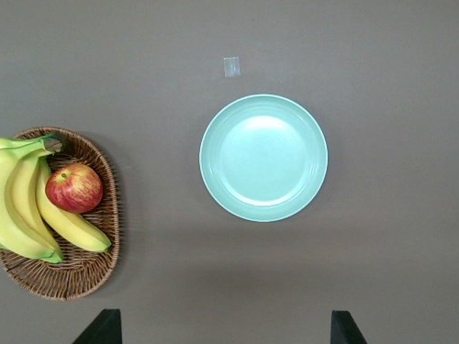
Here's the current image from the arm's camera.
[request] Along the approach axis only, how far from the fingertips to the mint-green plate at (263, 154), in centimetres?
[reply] 41.4 cm
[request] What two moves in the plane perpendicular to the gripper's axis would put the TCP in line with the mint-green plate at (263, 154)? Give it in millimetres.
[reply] 32 mm right and 73 mm up
